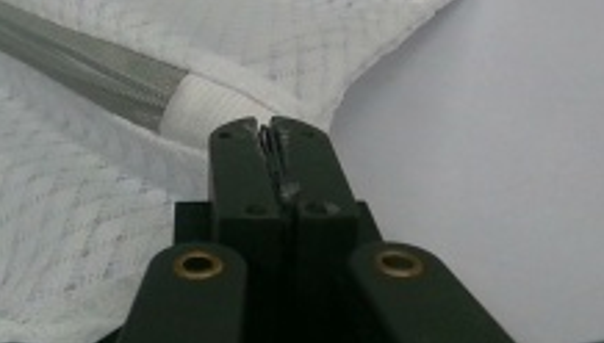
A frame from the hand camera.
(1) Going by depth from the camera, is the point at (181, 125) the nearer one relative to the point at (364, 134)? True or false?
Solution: True
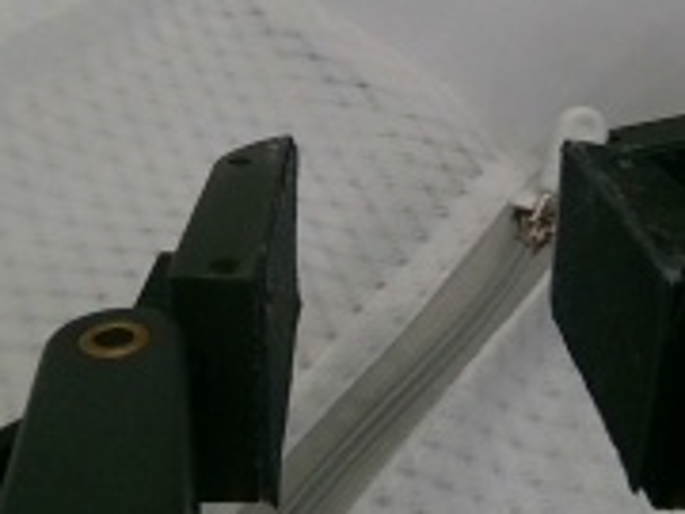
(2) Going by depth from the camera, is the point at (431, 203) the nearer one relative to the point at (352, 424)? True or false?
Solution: False
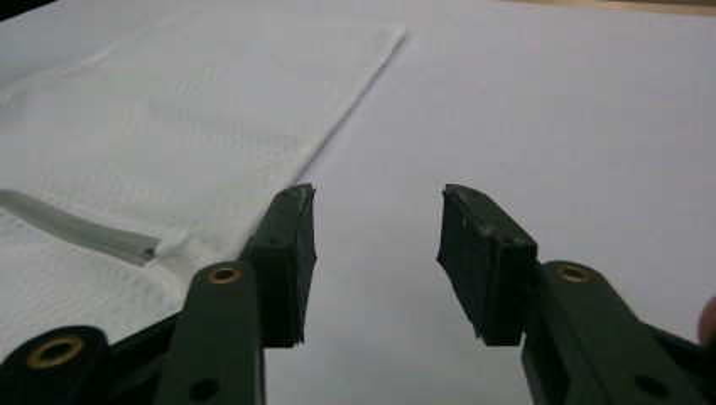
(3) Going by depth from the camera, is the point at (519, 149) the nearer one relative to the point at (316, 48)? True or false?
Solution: True
